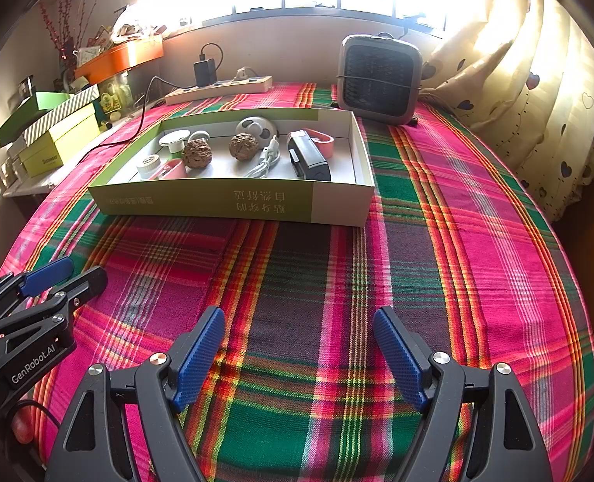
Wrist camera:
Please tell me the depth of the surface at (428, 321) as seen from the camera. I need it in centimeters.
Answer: about 12 cm
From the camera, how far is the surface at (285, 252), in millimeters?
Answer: about 149 mm
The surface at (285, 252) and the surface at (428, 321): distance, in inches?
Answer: about 4 in
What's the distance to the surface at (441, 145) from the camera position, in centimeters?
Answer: about 27 cm
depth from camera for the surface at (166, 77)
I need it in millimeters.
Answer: about 525 mm
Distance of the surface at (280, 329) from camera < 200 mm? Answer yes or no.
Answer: yes
